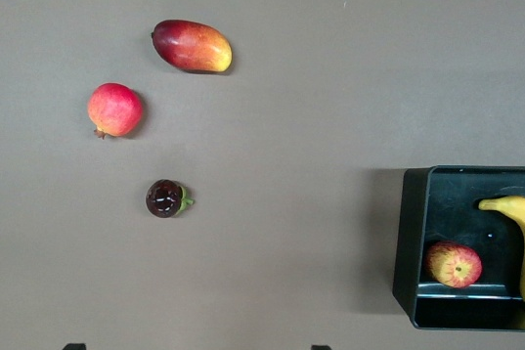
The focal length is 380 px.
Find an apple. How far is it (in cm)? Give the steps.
Position in the image: (452, 262)
Endpoints: (446, 285), (460, 243)
Apparent span = sqrt((460 - 446)**2 + (285 - 243)**2) = 44 px
Actual span ~ 6.8 cm
Depth = focal length * actual span / apparent span = 380 * 6.8 / 44 = 58.7 cm
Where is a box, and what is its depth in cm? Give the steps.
Position in the image: (441, 196)
Endpoints: (462, 166), (462, 328)
Apparent span = 328 - 166 = 162 px
Actual span ~ 25.1 cm
Depth = focal length * actual span / apparent span = 380 * 25.1 / 162 = 58.9 cm
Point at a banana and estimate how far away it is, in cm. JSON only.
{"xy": [515, 207], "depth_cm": 58.8}
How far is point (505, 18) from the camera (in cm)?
56.4
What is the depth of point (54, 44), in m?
0.61
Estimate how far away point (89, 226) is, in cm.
66.2
